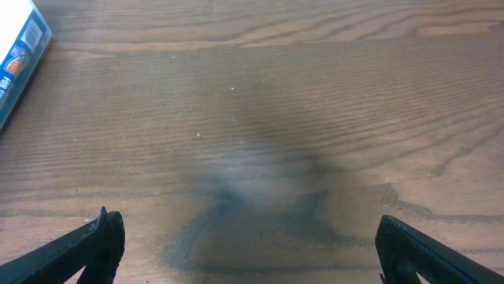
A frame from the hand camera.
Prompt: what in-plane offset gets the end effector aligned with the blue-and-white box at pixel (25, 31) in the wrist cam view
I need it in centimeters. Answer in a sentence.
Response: The offset is 22.6 cm to the left and 6.6 cm up.

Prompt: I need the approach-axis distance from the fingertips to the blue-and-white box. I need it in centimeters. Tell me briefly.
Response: Roughly 20.3 cm.

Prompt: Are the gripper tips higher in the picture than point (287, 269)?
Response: Yes.

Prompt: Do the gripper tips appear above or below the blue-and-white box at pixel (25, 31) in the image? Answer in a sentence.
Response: In the image, the gripper tips are below the blue-and-white box at pixel (25, 31).

